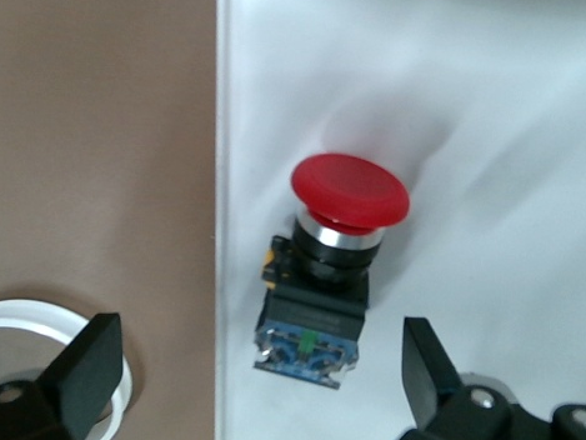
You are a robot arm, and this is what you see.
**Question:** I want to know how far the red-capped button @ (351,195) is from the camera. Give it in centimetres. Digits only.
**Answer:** 15.2

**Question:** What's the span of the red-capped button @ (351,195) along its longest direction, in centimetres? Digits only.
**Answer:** 3.8

